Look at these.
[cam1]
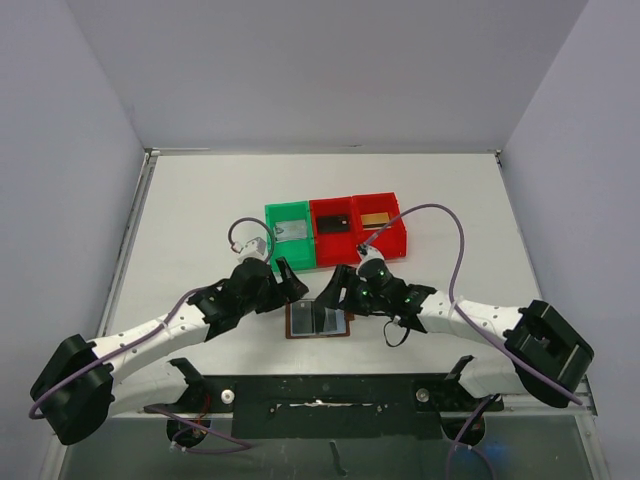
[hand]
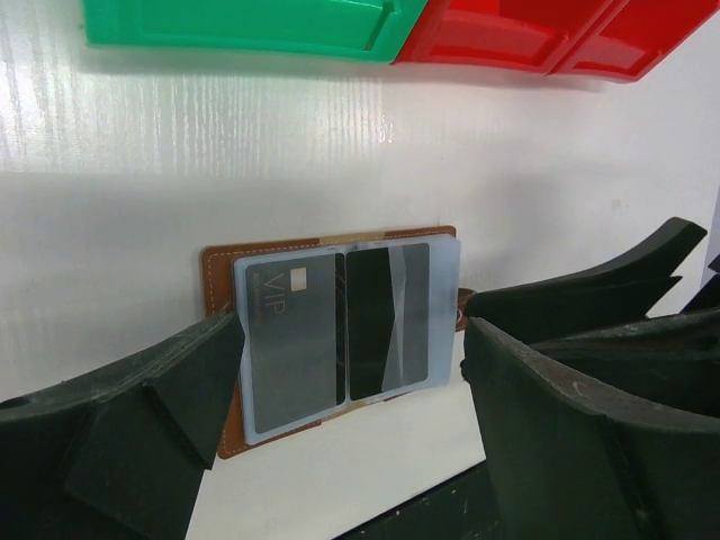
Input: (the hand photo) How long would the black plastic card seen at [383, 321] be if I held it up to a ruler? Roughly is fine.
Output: It measures roughly 3 in.
